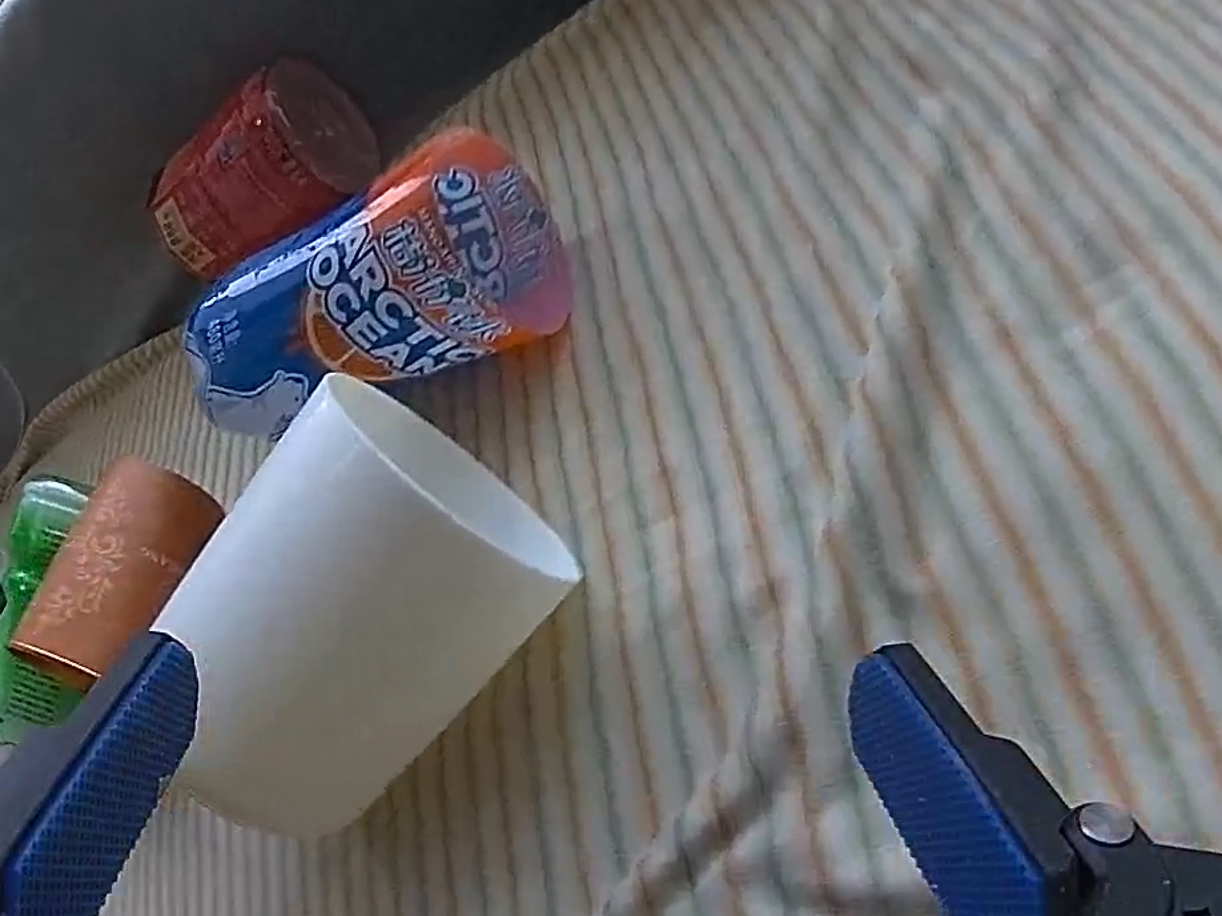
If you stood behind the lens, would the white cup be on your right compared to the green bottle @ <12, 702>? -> yes
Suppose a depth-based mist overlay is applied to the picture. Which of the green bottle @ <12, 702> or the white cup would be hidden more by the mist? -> the green bottle
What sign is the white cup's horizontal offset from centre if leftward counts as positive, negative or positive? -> positive
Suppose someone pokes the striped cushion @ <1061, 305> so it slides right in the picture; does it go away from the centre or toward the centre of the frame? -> away from the centre
